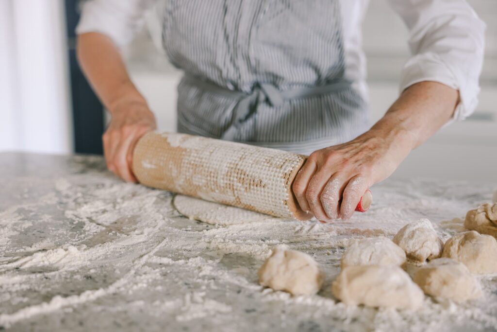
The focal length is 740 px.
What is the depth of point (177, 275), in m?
0.897
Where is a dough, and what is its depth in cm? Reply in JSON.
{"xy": [215, 211], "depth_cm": 111.0}
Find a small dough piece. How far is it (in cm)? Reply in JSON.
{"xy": [377, 287], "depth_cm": 82.6}
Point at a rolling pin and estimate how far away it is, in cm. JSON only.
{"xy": [223, 172], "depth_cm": 110.1}
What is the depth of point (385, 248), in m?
0.892
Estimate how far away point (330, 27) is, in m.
1.217
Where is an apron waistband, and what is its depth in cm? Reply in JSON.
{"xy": [262, 97], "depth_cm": 125.5}
